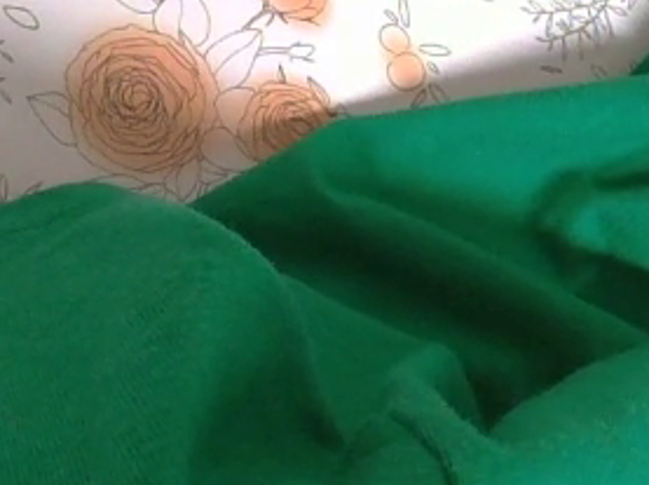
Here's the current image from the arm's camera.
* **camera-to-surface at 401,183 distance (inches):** 9.8
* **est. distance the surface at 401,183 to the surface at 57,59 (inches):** 3.7
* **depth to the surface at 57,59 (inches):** 8.9
